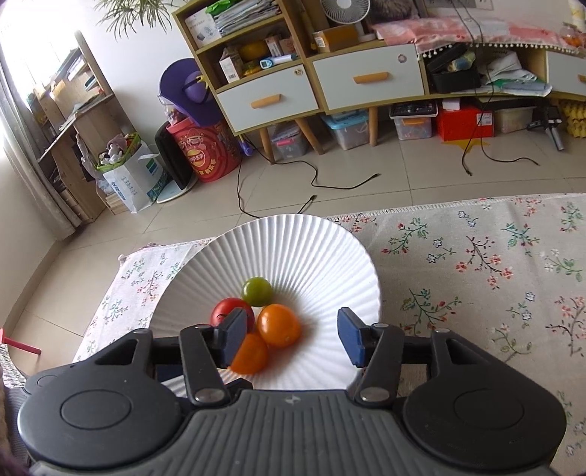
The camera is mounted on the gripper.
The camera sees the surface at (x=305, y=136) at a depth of 110.2 centimeters.
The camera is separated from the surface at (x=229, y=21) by 72.1 centimeters.
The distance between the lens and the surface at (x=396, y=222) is 26.3 centimeters.
